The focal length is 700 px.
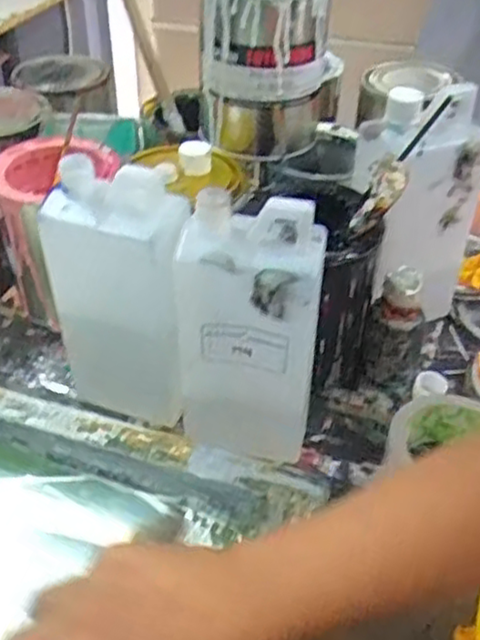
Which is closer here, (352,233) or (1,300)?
(352,233)

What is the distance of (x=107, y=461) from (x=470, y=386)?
330mm

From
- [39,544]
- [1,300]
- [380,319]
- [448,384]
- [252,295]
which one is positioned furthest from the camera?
[1,300]

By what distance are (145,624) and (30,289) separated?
36.9cm

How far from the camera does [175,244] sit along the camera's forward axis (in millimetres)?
451

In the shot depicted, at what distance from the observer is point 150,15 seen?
222.6cm

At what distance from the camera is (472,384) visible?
0.629m

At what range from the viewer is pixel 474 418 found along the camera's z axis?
0.549 m

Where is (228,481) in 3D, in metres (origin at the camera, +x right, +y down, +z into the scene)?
(-0.008, 0.110, 0.481)

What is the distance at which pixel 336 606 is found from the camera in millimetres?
347

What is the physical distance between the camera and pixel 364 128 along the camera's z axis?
55.8 cm

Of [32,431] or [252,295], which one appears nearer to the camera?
[252,295]

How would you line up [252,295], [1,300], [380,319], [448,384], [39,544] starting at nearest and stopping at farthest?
[252,295], [39,544], [380,319], [448,384], [1,300]

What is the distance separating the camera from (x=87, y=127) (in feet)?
2.288

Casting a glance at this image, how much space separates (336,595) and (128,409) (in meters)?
0.281

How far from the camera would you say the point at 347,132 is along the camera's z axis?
2.192ft

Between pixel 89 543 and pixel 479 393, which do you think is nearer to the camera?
pixel 89 543

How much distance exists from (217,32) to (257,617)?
16.81 inches

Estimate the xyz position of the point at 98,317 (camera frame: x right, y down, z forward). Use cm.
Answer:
(-10.4, -0.2, 51.8)

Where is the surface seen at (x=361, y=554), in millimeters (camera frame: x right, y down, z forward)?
(60, 115, 347)

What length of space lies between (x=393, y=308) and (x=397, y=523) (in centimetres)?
24.0

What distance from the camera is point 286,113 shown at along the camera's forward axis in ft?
1.928

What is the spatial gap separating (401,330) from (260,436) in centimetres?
14.0
